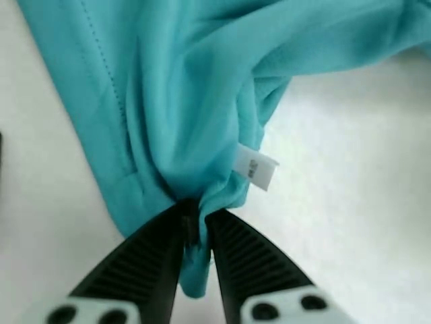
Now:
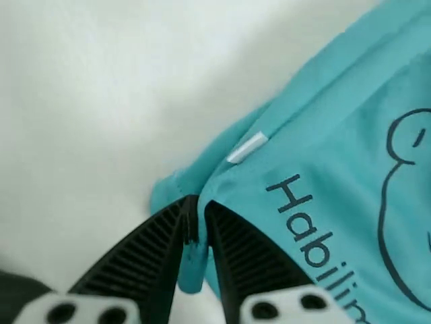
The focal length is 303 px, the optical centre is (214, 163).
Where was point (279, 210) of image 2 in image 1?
out of view
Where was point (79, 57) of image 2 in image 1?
out of view
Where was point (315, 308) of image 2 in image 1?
on the gripper
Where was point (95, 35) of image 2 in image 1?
out of view
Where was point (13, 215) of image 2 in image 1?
out of view
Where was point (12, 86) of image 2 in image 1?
out of view
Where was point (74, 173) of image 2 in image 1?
out of view
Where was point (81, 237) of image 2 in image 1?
out of view
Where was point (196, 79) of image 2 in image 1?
out of view
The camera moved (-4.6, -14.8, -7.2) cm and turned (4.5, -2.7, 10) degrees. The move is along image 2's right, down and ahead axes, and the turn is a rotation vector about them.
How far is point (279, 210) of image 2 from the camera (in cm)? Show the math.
In image 1: out of view, so can't triangulate
Depth by eye ≈ 16.4 cm
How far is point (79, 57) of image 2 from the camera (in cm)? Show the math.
In image 1: out of view, so can't triangulate
Depth by eye ≈ 16.8 cm
